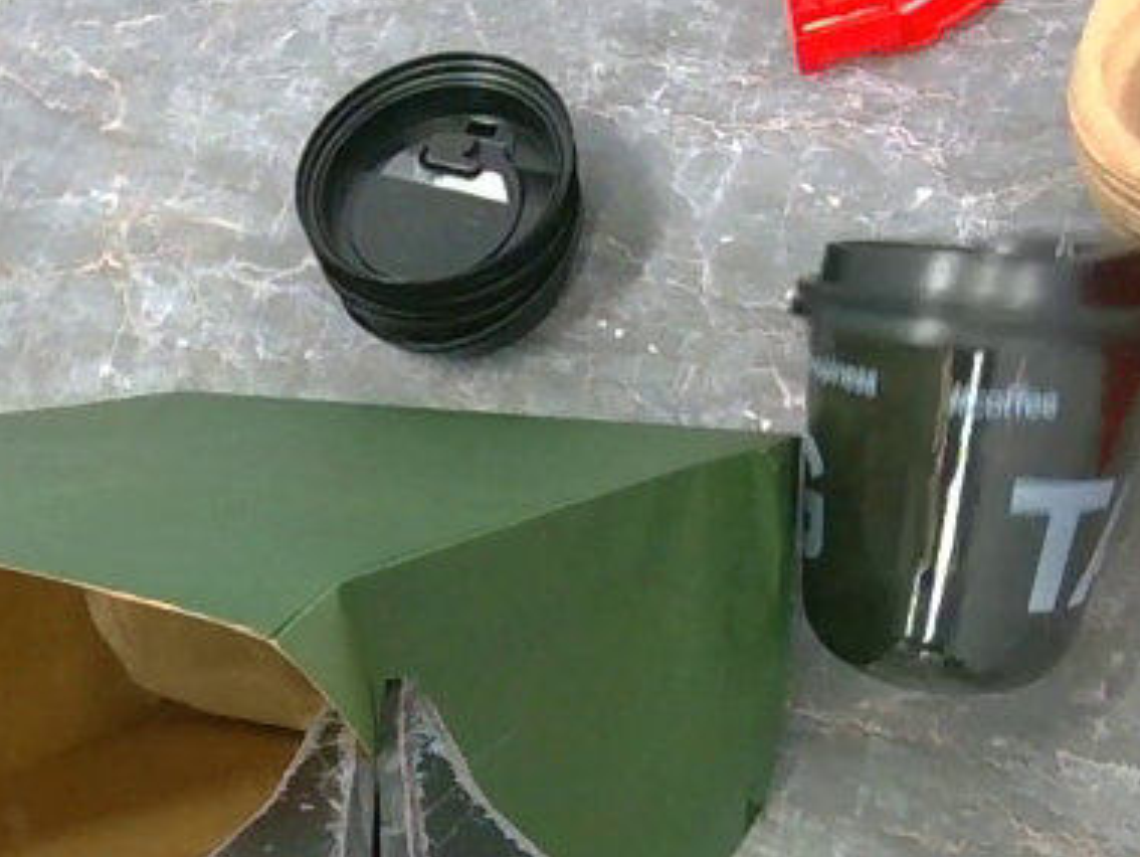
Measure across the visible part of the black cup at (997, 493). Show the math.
Physical size ≈ 9.6 cm
Edge pixels: (994, 249), (1001, 690)
Size in the image = sqrt((1001 - 994)^2 + (690 - 249)^2) = 441 px
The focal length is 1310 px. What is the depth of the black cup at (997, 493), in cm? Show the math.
Depth = focal length * physical size / size in the image = 1310 * 9.6 / 441 = 28.5 cm
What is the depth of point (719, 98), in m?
0.437
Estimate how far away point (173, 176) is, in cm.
55.1
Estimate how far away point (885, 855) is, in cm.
35.4
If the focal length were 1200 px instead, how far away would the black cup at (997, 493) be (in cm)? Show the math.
Depth = focal length * physical size / size in the image = 1200 * 9.6 / 441 = 26.1 cm
